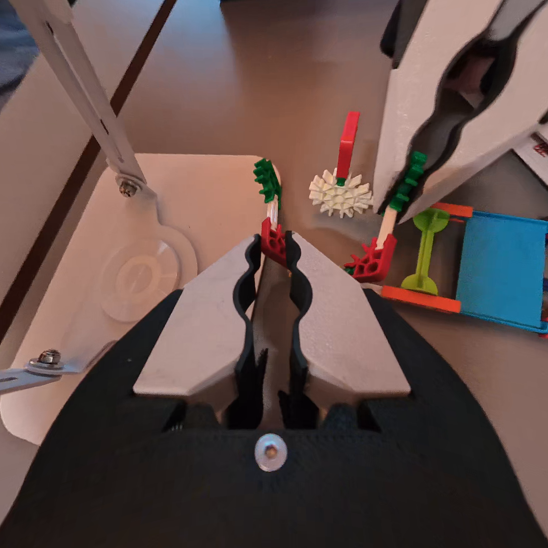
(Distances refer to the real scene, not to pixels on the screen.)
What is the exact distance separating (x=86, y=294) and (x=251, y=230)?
5.21 inches

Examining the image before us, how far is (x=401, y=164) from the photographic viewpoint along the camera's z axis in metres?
0.125

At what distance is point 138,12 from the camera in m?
0.324

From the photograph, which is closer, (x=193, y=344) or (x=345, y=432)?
(x=345, y=432)

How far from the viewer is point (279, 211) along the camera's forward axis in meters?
0.196

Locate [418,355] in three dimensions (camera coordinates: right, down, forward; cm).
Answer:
(3.8, 2.1, 7.3)

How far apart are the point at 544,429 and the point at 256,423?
140 millimetres

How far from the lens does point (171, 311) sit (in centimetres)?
8.6

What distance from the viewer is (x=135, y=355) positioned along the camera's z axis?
0.072 m

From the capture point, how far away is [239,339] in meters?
0.077

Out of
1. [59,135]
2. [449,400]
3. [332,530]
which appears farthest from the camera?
[59,135]

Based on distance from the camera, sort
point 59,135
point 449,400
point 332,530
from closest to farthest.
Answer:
point 332,530
point 449,400
point 59,135

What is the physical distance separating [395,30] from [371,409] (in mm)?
167

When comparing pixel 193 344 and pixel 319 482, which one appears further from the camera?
pixel 193 344

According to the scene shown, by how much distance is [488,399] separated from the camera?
13.8 cm

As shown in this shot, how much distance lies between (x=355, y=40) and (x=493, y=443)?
302 millimetres

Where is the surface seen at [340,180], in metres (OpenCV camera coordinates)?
(0.039, -0.056, 0.157)

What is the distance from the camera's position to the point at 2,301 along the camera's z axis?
22.3 cm

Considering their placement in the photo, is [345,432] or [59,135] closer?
[345,432]

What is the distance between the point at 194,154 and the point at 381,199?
165 mm

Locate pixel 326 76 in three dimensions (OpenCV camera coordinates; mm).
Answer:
(45, -172, 227)

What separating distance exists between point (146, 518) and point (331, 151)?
21.7 centimetres

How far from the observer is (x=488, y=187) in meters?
0.171
